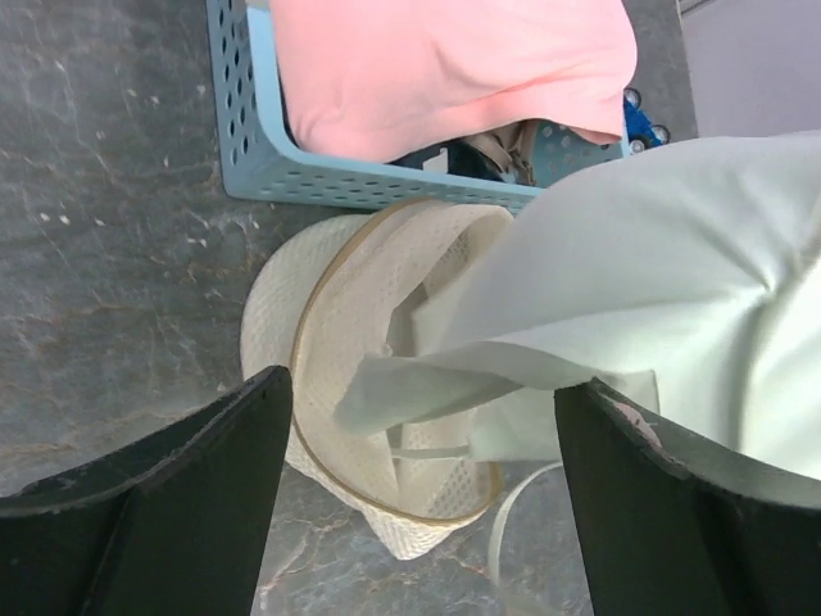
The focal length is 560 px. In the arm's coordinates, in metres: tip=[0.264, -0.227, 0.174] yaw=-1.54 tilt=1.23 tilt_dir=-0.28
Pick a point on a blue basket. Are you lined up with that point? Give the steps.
Blue basket: pixel (273, 172)
Going straight down, the gripper lands at: (421, 379)
Gap right in the image ~ 0.002 m
Gap up in the image ~ 0.103 m
Image right, in the arm's axes = (cos(yaw), sin(yaw)) = (cos(-1.54), sin(-1.54)) = (0.031, -1.000)
Image up, in the arm's axes = (-sin(yaw), cos(yaw)) = (1.000, 0.031)
Move = gap right * image right + gap up * image up = 0.002 * (0.031, -1.000) + 0.103 * (1.000, 0.031) = (0.103, 0.001) m
Target = tip + move = (0.264, -0.227) + (0.103, 0.001) = (0.367, -0.226) m
Distance to move = sqrt(0.103**2 + 0.001**2) = 0.103 m
Lined up (within 0.02 m)? 0.103 >= 0.02, so no
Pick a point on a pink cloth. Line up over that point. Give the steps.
Pink cloth: pixel (409, 73)
Going straight down, the gripper lands at: (421, 379)
Gap right in the image ~ 0.064 m (measured parallel to the ground, though from here the point appears left of the landing spot)
Gap up in the image ~ 0.173 m
Image right, in the arm's axes = (cos(yaw), sin(yaw)) = (cos(-1.54), sin(-1.54)) = (0.031, -1.000)
Image up, in the arm's axes = (-sin(yaw), cos(yaw)) = (1.000, 0.031)
Move = gap right * image right + gap up * image up = 0.064 * (0.031, -1.000) + 0.173 * (1.000, 0.031) = (0.175, -0.059) m
Target = tip + move = (0.264, -0.227) + (0.175, -0.059) = (0.439, -0.286) m
Distance to move = sqrt(0.175**2 + (-0.059)**2) = 0.185 m
Lined up before moving (within 0.02 m)? 0.185 >= 0.02, so no
